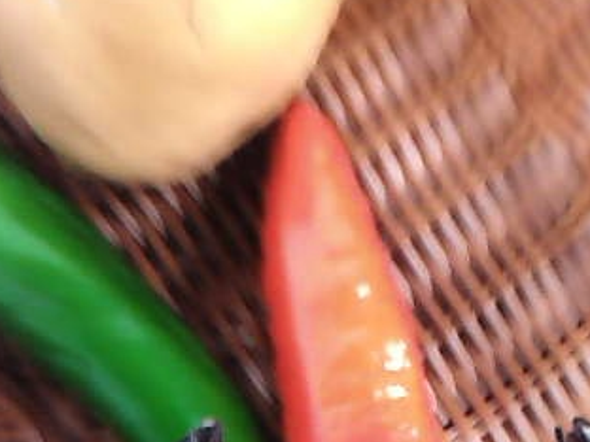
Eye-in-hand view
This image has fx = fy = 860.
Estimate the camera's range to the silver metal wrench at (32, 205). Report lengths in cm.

I don't see the silver metal wrench anywhere in the frame.

Quick check: how far is the spot at pixel (21, 199) from the spot at pixel (517, 246)? Report lengths in cm.

approximately 10.7 cm

I'd like the distance from the camera to the green pepper at (25, 278). Report lengths in cm.

approximately 17.0 cm

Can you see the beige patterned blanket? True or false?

false

